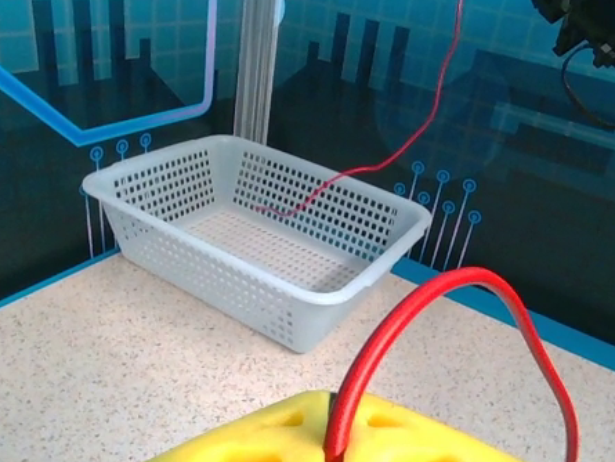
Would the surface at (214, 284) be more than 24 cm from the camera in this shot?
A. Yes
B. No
A. Yes

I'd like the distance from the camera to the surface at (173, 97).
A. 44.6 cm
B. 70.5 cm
B. 70.5 cm

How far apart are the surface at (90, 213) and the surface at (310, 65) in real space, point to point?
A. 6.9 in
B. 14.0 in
B. 14.0 in

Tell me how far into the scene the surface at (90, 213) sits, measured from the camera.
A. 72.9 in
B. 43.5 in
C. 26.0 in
C. 26.0 in

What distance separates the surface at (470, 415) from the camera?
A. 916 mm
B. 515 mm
B. 515 mm

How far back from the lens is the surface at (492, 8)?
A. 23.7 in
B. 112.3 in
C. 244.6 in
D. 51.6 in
A. 23.7 in

